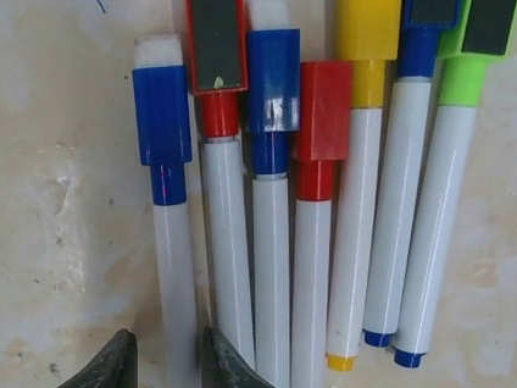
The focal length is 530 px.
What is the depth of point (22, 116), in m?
0.137
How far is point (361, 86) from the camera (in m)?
0.127
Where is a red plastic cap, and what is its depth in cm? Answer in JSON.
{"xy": [321, 144], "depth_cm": 12.9}
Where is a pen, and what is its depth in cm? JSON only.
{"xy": [159, 73], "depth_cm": 12.3}
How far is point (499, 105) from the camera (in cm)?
14.0
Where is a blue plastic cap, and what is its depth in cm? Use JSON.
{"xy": [274, 44], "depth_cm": 12.2}
